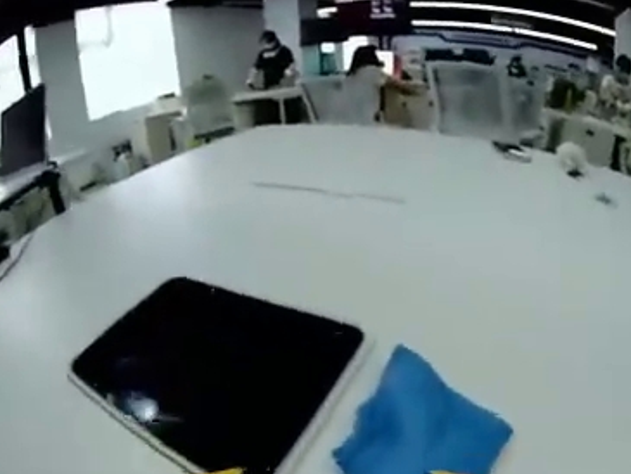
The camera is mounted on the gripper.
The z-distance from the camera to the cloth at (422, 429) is 17 cm.
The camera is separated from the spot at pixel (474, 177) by 65 cm.
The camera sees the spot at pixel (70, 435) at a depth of 20 cm.
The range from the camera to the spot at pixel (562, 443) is 17 cm.
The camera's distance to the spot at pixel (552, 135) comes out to 237 cm.
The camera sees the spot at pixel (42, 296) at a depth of 40 cm.
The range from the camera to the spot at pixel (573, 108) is 240 cm.
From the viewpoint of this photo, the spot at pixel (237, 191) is 65 cm away.
